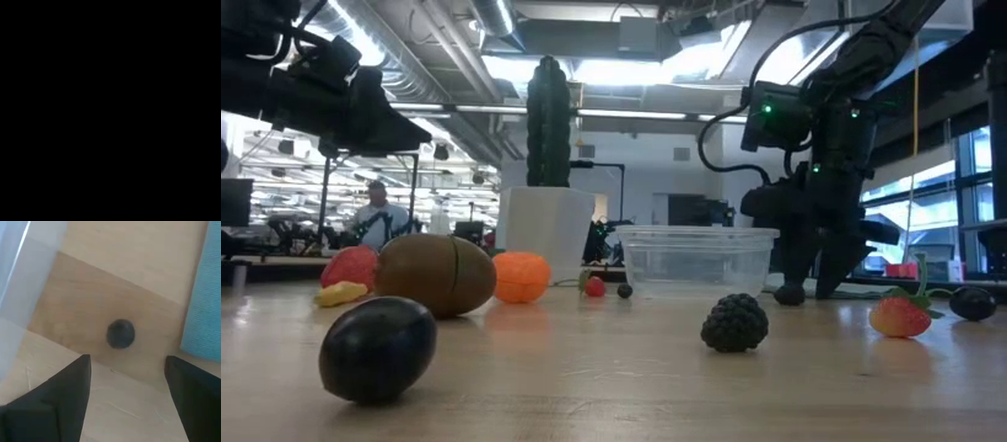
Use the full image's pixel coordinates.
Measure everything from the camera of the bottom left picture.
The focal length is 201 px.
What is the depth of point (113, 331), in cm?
10.2
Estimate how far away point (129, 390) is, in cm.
10.6
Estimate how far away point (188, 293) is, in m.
0.097
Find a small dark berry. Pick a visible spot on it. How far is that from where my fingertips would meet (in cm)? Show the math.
Where the fingertips would meet: at (133, 364), depth ≈ 10.9 cm
Small dark berry: at (120, 334), depth ≈ 10.2 cm
Forward = object depth − fingertip depth = 10.2 − 10.9 = -0.7 cm
Right of the fingertips ≈ -0.7 cm
Down from the fingertips ≈ -1.6 cm
Straight-line distance = √(forward² + right² + down²) = √((-0.7)² + (-0.7)² + (-1.6)²) = 1.9 cm
